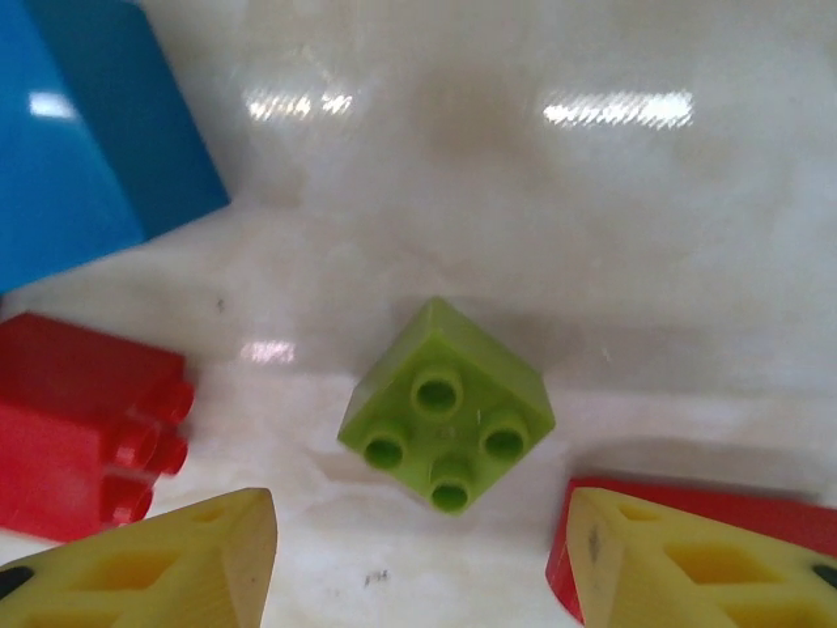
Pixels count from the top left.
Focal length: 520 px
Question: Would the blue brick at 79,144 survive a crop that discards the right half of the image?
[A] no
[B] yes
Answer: [B] yes

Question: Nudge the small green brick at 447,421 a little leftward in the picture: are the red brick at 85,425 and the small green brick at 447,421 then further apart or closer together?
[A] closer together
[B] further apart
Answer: [A] closer together

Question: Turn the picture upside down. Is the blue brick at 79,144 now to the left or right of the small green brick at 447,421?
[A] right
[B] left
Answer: [A] right

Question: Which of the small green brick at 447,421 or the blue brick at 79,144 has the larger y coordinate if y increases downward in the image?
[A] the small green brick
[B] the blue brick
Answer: [A] the small green brick

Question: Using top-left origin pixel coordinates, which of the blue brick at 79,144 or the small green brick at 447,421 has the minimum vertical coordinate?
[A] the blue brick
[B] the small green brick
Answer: [A] the blue brick

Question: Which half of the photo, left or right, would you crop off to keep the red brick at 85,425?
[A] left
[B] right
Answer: [B] right

